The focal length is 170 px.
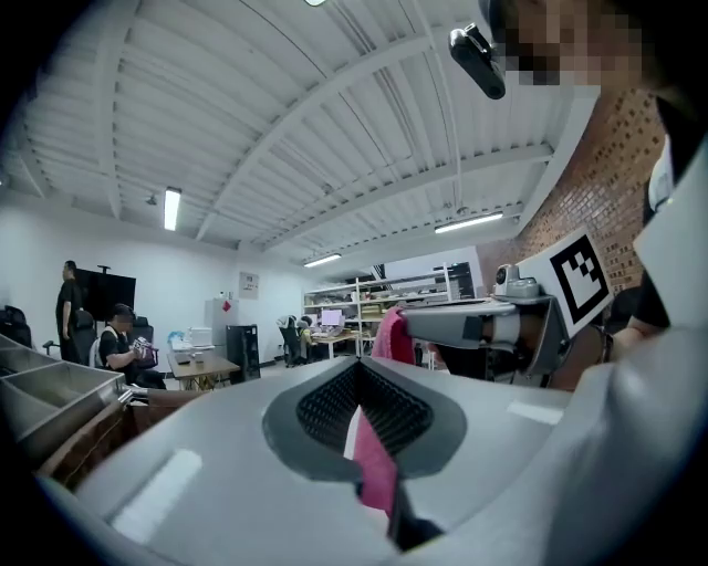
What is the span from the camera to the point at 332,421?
0.073 m

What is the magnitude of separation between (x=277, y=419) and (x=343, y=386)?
4.7 cm

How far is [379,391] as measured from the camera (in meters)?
0.082

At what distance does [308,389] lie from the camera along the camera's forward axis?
0.214ft

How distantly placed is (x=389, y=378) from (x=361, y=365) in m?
0.025

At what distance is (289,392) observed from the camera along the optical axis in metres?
0.062

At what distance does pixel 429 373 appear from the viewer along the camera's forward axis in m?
0.078

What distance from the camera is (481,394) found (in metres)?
0.052

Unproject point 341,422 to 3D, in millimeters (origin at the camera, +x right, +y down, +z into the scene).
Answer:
(-9, 87, 79)

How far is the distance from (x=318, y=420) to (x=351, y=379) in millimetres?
34

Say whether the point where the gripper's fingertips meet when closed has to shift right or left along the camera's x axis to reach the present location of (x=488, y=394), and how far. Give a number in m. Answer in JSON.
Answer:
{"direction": "right", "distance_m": 0.048}

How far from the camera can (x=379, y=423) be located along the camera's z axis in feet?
0.257

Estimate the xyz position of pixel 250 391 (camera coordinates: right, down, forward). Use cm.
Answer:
(-4.8, 5.3, 5.9)

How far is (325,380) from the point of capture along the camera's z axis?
75 mm

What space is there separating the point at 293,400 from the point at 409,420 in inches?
2.07

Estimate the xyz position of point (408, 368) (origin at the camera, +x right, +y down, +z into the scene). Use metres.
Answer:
(0.030, 0.055, 0.088)

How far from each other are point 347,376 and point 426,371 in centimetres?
4.6

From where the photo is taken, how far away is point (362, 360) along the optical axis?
0.326ft

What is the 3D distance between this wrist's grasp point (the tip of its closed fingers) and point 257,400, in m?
0.075
